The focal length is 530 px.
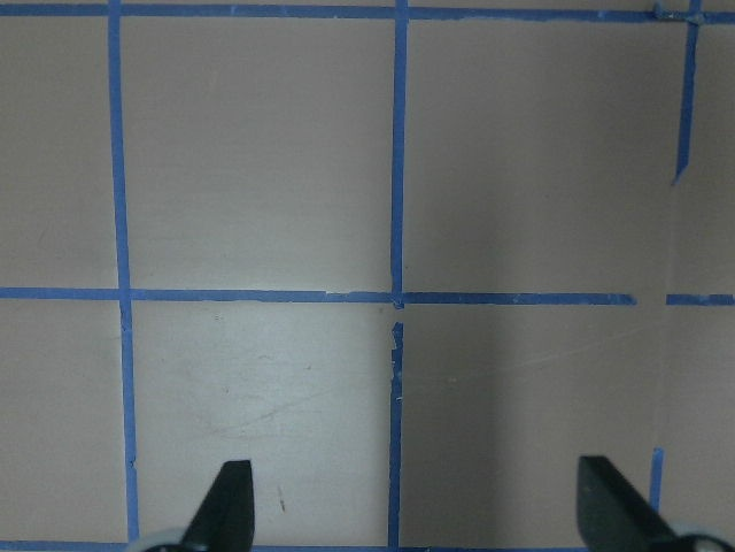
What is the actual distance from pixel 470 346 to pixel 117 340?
0.314 meters

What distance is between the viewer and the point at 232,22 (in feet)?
1.454

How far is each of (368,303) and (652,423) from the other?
279mm

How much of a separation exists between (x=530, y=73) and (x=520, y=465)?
345mm

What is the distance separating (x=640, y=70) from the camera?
44.6 cm

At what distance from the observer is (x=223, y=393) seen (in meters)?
0.480

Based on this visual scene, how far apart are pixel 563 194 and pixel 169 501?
45.0 cm

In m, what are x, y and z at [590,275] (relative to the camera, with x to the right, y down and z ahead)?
(0.192, -0.002, 0.465)

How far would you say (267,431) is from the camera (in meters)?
0.483

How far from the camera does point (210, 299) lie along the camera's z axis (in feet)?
1.541

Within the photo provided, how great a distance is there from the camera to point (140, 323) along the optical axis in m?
0.473

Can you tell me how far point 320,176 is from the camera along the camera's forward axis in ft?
1.501

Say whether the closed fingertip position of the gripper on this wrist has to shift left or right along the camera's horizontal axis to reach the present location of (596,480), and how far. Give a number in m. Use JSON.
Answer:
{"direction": "right", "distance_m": 0.044}

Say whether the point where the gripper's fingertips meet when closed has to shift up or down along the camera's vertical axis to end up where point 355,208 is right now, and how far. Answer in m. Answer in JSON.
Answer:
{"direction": "up", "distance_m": 0.117}

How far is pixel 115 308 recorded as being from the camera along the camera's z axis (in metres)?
0.471

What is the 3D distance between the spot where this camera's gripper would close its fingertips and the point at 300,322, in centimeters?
32.1

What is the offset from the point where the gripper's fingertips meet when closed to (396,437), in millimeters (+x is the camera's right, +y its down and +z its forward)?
(11, 87, 324)

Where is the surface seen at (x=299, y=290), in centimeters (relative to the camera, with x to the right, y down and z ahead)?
(-6.3, 1.1, 46.9)

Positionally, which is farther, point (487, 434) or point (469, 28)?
point (487, 434)

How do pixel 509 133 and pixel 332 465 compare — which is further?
pixel 332 465

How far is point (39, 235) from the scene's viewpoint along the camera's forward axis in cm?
46.4

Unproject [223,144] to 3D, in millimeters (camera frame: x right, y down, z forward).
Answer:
(-126, -114, 455)

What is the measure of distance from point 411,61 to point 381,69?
0.026 metres

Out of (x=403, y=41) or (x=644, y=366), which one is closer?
(x=403, y=41)

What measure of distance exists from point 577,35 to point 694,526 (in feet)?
1.487
